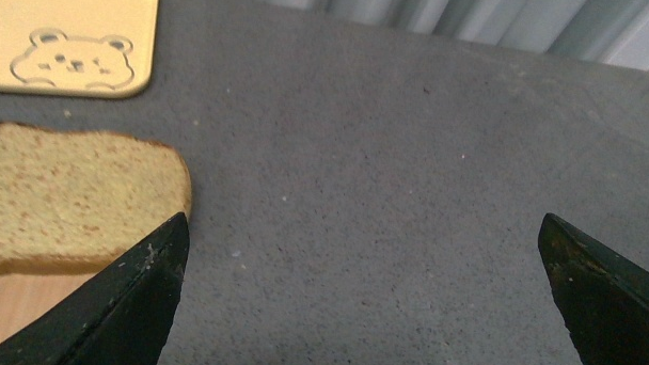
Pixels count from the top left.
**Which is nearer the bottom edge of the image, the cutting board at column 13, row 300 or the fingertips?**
the cutting board at column 13, row 300

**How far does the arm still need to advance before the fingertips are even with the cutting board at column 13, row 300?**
92 millimetres

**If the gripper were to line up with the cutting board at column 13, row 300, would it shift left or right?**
left

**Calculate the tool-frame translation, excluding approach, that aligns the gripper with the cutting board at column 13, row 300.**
194 millimetres left; 147 millimetres down

